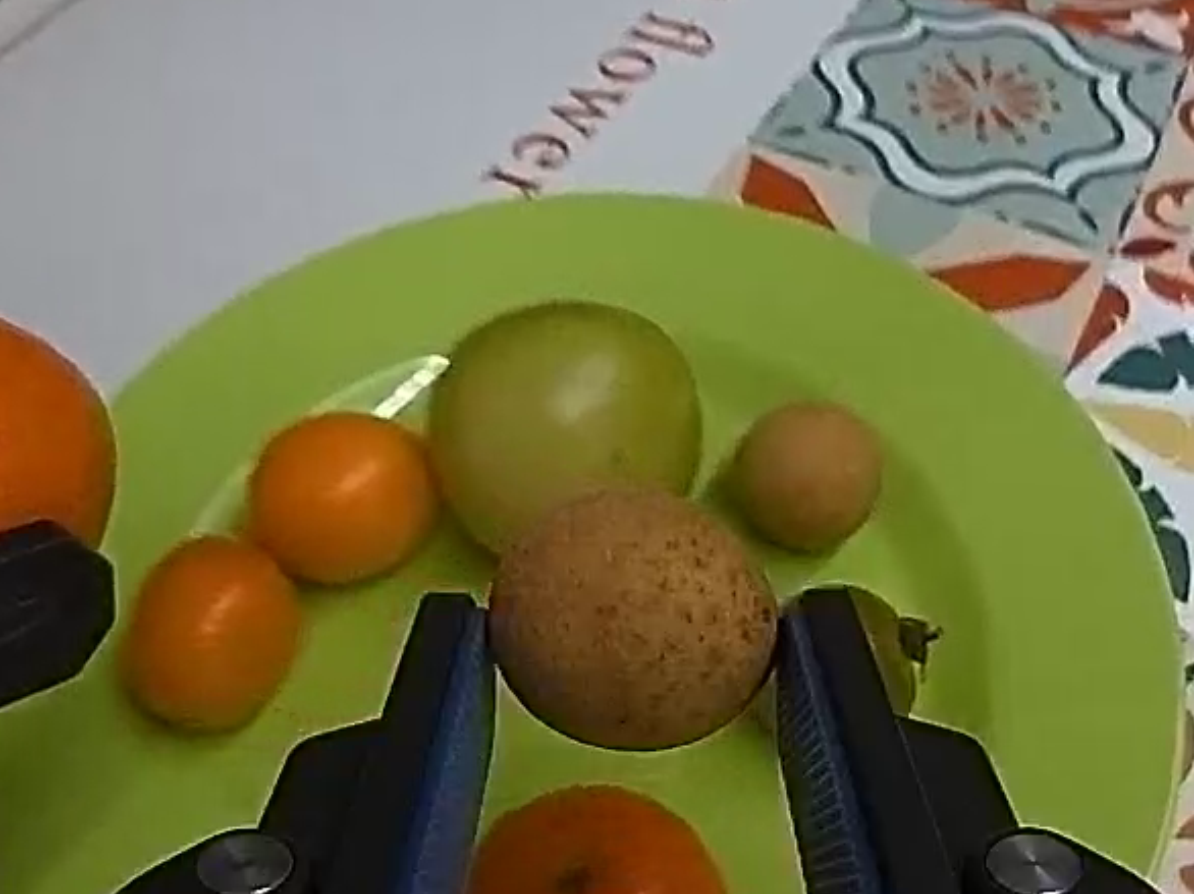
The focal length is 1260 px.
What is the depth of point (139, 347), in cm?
29.5
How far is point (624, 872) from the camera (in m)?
0.161
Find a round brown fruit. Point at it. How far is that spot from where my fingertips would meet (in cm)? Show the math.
Where the fingertips would meet: pixel (644, 637), depth ≈ 12.9 cm
Round brown fruit: pixel (632, 618), depth ≈ 10.7 cm
Ahead = object depth - fingertip depth = 10.7 - 12.9 = -2.2 cm
Right of the fingertips ≈ -0.1 cm
Down from the fingertips ≈ -0.8 cm
Total distance = √(ahead² + right² + down²) = √((-2.2)² + (-0.1)² + (-0.8)²) = 2.3 cm
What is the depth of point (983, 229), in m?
0.297
